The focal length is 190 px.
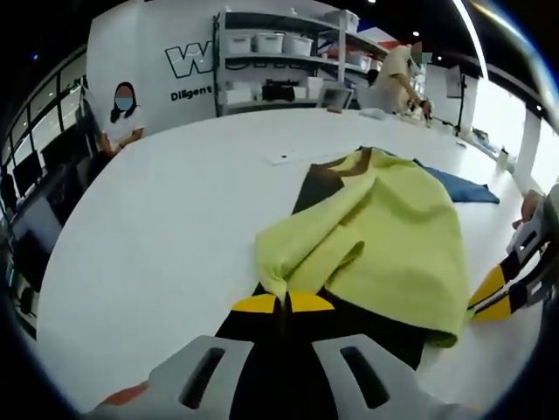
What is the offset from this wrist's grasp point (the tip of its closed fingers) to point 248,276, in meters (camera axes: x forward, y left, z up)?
(0.014, 0.025, -0.002)

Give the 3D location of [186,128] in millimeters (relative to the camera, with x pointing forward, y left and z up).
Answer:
(607, 383, 321)

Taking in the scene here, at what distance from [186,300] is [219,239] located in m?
0.068

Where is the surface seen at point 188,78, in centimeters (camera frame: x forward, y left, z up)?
(159.8, 115.4, 158.5)

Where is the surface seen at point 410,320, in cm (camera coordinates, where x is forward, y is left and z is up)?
(9.2, -9.1, -7.9)

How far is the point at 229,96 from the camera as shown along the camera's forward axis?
4.977ft

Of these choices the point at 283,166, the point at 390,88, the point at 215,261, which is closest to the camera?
the point at 215,261

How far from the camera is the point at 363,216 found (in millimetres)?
181

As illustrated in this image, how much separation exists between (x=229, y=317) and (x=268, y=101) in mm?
2028

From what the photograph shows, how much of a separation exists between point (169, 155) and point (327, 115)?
25.91 inches

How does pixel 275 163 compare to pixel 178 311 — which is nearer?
pixel 178 311

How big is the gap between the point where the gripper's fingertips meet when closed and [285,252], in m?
0.021

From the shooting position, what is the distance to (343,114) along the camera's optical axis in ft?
2.656

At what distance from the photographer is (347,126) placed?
0.558 m

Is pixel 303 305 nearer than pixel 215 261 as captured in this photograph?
Yes

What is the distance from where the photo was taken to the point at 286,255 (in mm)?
126

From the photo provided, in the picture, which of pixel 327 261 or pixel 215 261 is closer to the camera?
pixel 327 261

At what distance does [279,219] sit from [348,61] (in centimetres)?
305.2

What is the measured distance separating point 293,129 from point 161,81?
218.9 cm

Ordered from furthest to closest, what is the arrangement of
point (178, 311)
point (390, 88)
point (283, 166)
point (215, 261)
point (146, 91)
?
1. point (146, 91)
2. point (390, 88)
3. point (283, 166)
4. point (215, 261)
5. point (178, 311)

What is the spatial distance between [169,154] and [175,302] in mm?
384

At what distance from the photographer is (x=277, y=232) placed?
0.147m

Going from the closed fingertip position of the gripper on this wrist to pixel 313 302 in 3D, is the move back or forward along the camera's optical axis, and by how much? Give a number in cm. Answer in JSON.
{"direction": "back", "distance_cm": 3.7}

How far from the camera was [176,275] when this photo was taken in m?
0.134

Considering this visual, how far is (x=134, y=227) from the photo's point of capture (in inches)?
6.92

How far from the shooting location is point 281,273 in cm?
12.1

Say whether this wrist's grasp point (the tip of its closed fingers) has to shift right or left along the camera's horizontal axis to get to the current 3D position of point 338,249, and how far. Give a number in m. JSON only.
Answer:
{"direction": "right", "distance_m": 0.044}
